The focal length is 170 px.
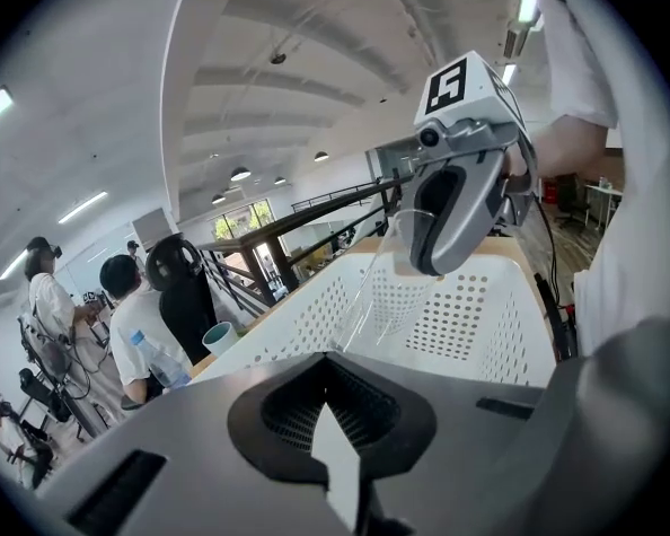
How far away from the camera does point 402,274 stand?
13.2cm

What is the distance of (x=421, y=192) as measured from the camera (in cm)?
14.4

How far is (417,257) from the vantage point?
0.391ft

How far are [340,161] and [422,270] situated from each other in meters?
7.438

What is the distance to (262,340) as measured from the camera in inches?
7.93

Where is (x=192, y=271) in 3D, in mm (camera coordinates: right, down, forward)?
(-589, 13, 578)

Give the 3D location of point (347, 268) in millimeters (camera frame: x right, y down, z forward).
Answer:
(24, 0, 308)

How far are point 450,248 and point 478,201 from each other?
3.8 centimetres

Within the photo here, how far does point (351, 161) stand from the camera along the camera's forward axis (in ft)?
19.995

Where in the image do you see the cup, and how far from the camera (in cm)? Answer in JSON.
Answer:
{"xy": [393, 286], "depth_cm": 13.9}

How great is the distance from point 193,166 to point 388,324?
6192 mm

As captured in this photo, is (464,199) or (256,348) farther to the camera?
(256,348)

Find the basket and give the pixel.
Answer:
[479,314]

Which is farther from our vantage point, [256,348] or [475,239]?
[256,348]

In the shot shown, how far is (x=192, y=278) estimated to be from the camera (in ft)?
1.953

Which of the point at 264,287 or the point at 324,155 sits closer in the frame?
the point at 264,287

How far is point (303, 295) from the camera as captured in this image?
0.247m

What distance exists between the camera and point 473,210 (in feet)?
0.308

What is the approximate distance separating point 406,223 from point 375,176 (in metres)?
7.263
